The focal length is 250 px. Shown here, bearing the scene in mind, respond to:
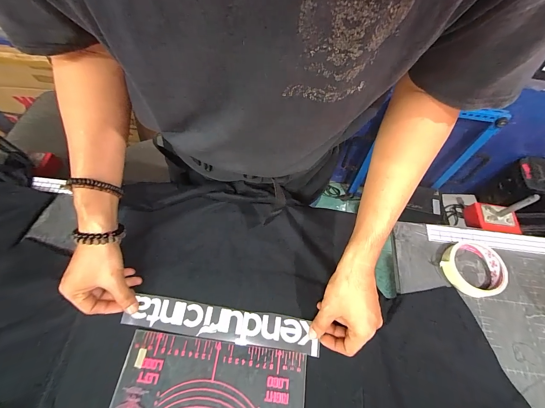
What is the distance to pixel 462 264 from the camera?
0.45 metres

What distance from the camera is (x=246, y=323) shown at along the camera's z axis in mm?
392

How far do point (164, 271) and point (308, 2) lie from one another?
0.42m

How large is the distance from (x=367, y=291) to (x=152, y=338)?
0.32 meters

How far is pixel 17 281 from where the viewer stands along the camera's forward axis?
0.42m

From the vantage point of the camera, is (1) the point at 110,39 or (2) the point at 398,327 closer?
(1) the point at 110,39

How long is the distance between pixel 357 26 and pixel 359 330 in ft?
1.08

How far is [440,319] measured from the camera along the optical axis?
0.39m

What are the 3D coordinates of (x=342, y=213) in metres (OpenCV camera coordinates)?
(0.137, 0.018, 0.493)

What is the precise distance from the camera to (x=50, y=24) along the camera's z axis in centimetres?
25.8

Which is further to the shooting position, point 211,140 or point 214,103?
point 211,140

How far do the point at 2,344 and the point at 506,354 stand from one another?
30.18 inches

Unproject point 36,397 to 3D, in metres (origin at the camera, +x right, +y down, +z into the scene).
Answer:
(-0.326, 0.268, 0.350)

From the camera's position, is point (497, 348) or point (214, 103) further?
point (497, 348)

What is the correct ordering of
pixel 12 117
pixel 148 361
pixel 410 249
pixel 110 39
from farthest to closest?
1. pixel 12 117
2. pixel 410 249
3. pixel 148 361
4. pixel 110 39

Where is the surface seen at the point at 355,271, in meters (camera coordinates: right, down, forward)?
(0.107, 0.086, 0.325)

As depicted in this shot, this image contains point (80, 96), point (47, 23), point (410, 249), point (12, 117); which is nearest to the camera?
point (47, 23)

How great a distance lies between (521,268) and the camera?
44.5cm

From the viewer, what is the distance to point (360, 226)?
0.34 meters

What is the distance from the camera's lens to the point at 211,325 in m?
0.39

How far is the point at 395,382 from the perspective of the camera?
0.36 metres

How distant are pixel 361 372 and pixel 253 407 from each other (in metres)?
0.16

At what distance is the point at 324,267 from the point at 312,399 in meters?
0.18
